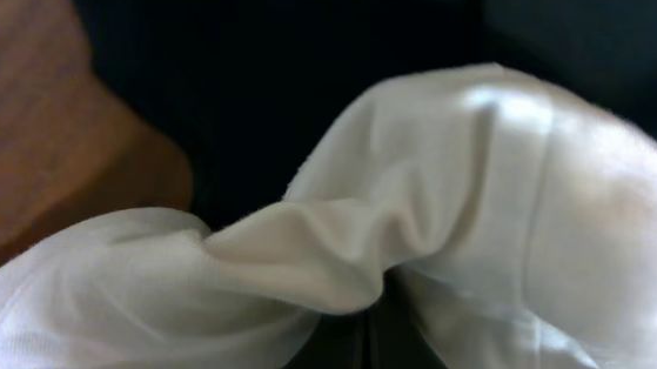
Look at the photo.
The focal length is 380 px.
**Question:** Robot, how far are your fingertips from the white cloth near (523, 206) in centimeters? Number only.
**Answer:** 4.6

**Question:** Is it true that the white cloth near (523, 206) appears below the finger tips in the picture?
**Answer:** no

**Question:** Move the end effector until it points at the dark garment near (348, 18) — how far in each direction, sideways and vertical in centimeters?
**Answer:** 0.5 to the left, 6.3 up

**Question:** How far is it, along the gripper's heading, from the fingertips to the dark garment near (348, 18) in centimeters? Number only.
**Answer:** 3.5

